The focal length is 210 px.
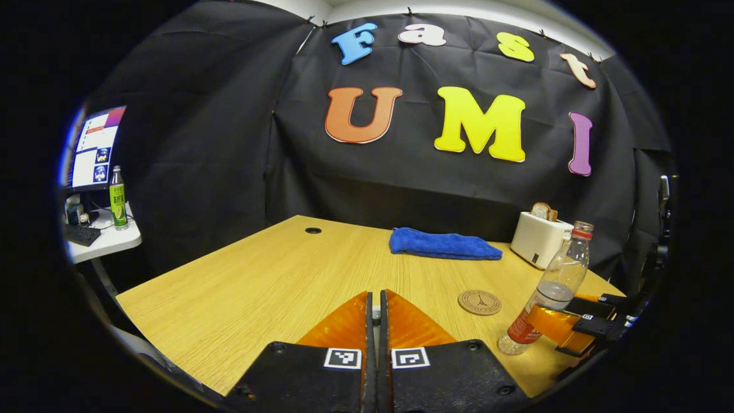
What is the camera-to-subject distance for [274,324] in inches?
8.48

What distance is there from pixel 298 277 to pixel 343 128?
63.2 centimetres

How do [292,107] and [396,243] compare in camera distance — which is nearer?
[396,243]

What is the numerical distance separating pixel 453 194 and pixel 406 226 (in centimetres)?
20.5

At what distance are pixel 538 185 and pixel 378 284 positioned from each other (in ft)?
2.161

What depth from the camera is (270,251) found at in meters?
0.439

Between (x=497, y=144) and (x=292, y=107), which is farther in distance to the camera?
(x=292, y=107)

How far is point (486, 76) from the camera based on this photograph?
0.548 metres

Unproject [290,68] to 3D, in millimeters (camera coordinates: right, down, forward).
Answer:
(-405, -796, 779)

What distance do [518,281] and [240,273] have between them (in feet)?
1.978

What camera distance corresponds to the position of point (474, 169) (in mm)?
610

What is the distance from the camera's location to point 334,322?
0.102 metres

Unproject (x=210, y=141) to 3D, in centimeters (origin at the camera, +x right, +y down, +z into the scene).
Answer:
(-59.8, -27.7, 57.6)

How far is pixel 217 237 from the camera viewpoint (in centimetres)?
67.0

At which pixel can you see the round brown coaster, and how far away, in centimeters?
[479, 301], 29.9 centimeters

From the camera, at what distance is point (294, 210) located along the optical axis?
85.9 centimetres

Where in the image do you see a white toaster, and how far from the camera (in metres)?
(538,237), 0.426 metres

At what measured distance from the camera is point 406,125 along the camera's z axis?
2.217 feet

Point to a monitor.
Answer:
[95,146]

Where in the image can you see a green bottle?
(118, 198)

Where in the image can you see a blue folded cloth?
(441,243)
